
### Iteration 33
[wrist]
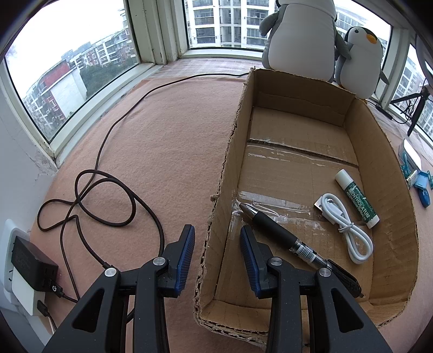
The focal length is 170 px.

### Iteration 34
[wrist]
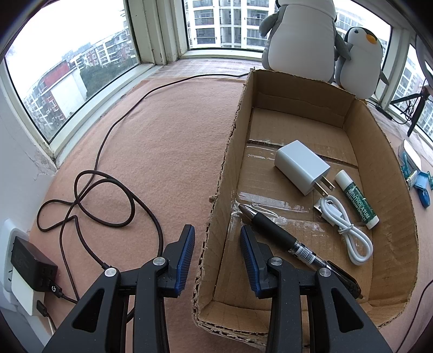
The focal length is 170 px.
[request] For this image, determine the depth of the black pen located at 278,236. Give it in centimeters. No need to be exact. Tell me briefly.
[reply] 12 cm or so.
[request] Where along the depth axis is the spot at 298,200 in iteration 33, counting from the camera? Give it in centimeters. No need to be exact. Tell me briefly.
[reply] That's 14 cm.
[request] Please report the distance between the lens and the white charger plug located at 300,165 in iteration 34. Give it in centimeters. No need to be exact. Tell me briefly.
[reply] Maybe 14 cm.
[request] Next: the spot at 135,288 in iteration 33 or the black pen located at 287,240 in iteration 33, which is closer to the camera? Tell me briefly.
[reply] Closer: the spot at 135,288 in iteration 33
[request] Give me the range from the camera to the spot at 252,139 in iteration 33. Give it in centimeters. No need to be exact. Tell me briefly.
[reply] 18 cm or so.
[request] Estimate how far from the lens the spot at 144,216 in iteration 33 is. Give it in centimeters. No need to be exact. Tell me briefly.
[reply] The spot at 144,216 in iteration 33 sits about 15 cm away.
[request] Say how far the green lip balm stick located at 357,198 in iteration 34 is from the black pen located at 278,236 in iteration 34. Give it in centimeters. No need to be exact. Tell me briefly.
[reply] Around 10 cm, point to point.
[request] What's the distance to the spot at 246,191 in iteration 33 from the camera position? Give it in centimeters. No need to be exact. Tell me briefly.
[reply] It's about 15 cm away.
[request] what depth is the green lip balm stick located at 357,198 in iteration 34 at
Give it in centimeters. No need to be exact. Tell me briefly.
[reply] The green lip balm stick located at 357,198 in iteration 34 sits about 12 cm away.
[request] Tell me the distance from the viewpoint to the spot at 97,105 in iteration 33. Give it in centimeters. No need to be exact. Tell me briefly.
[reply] 26 cm from the camera.
